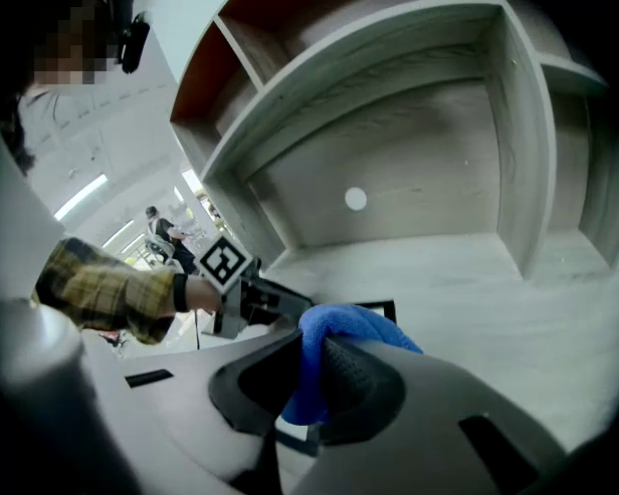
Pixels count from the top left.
**I want to know how far the surface at [258, 259] is from the camera. Answer in centimetres.**
26.8 centimeters

**Estimate the camera's range to the surface at [452, 264]. Answer in centimetres.**
19.9 centimeters

**How far from the camera would you say the surface at [410, 229] is in centimetres?**
29.9 centimeters

**How much larger is the depth of the surface at [340, 252] than that of the cloth seen at [344, 323] in centimetres?**
29.5 centimeters

**Now determine: the surface at [429, 184] or the surface at [247, 178], which is farther from the camera?**
The surface at [247, 178]

**Depth reading at the surface at [421, 129] in centimetres?**
18.0 centimeters

